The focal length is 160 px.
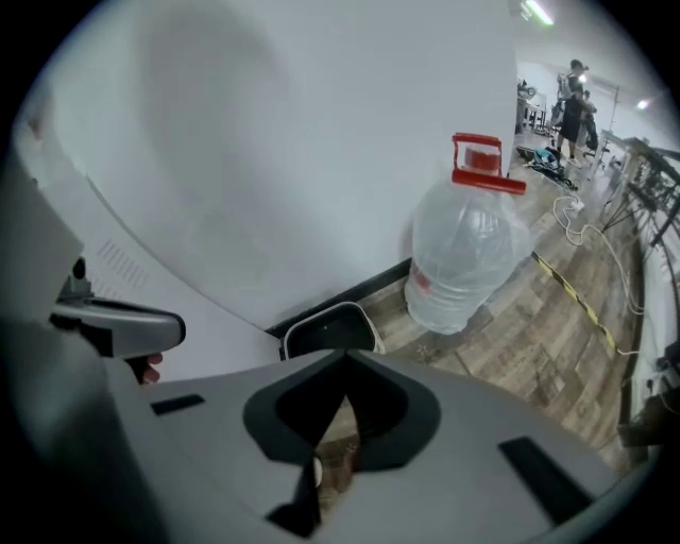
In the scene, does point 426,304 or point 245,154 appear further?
point 426,304

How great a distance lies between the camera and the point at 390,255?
0.54 meters

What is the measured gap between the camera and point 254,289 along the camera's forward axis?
42.9cm

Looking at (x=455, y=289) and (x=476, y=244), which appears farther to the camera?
(x=455, y=289)

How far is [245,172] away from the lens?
239mm

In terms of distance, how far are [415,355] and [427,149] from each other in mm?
615

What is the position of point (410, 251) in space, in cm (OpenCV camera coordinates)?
(24.2, -7.8, 56.3)

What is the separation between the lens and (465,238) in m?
0.24

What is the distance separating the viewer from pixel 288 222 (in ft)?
1.11

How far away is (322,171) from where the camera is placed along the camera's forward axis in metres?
0.29

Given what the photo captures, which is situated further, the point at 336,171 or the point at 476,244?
the point at 336,171

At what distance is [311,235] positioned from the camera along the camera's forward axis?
38.5 cm

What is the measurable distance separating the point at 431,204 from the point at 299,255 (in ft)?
1.11

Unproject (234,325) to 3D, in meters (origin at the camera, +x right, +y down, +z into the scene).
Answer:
(-0.346, 0.167, 0.427)

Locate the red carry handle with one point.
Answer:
(488, 183)

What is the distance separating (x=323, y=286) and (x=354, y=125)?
1.463 feet

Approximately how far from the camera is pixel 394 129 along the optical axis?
26.5 centimetres

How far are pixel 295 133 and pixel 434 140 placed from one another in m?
0.33
